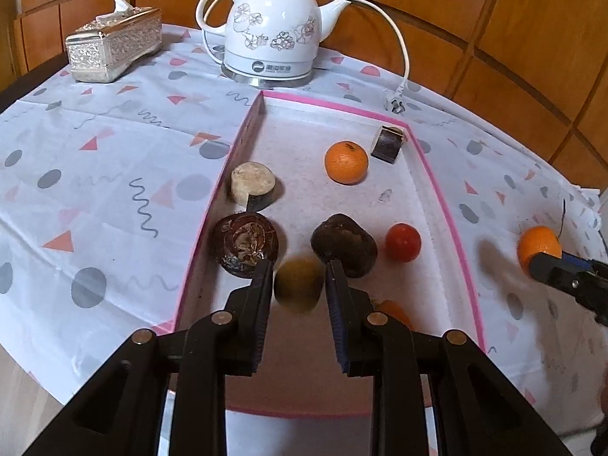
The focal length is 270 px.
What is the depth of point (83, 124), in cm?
24.6
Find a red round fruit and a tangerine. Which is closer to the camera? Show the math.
Red round fruit: at (403, 242), depth ≈ 18.4 cm
Tangerine: at (346, 162), depth ≈ 22.4 cm
Depths: 18.4 < 22.4
Closer to the camera: red round fruit
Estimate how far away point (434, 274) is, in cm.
19.4
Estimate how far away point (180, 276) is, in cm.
15.8
